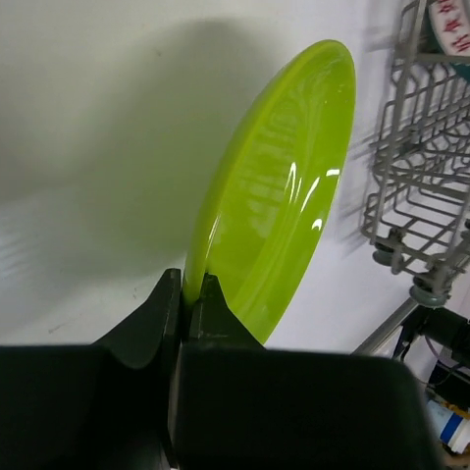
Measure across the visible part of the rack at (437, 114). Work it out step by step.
Physical size ≈ 19.8 cm
Edge pixels: (425, 305), (465, 55)
Apparent size = √((465 − 425)² + (305 − 55)²) = 253 px
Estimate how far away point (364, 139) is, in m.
0.316
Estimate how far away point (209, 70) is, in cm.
18.7
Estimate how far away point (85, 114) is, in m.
0.156
